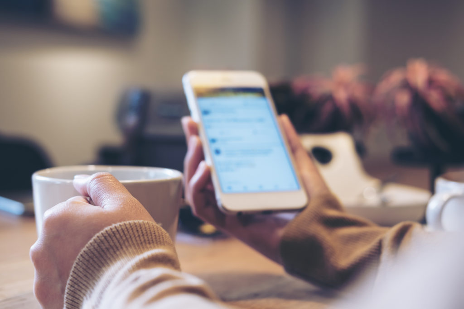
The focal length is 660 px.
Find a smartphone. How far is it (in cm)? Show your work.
Location: (244, 141)
Endpoints: (210, 71), (274, 210)
Apparent size = √((274 − 210)² + (210 − 71)²) = 153 px
Physical size ≈ 12.7 cm
Distance = focal length × physical size ÷ apparent size = 660 × 12.7 ÷ 153 = 54.8 cm
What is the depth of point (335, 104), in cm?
76.6
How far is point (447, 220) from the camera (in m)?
0.500
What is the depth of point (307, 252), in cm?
49.9
